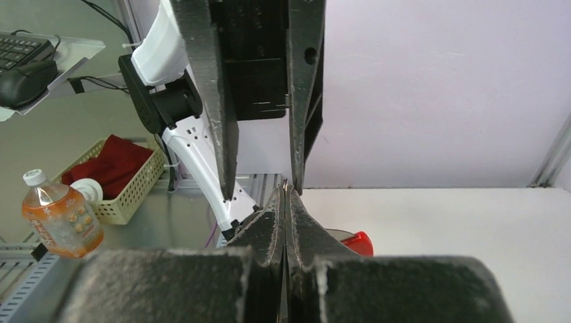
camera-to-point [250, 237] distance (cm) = 8.5
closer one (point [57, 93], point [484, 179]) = point [57, 93]
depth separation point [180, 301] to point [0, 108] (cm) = 38.5
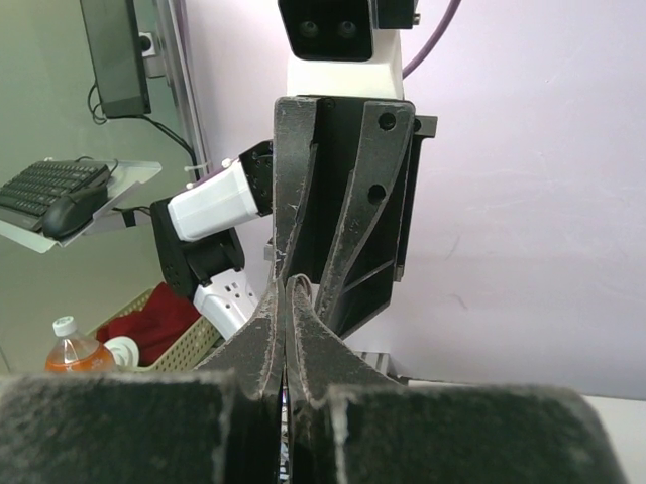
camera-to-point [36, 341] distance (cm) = 126.4
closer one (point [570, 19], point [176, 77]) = point [570, 19]
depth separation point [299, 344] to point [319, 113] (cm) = 11.3
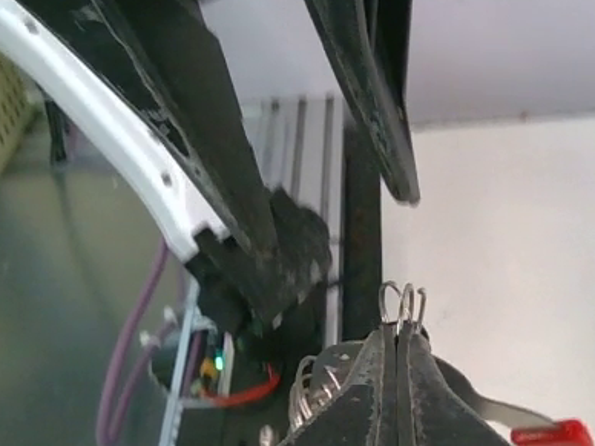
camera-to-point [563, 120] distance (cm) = 70.7
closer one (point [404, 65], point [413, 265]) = point [404, 65]
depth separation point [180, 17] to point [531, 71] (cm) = 51.5
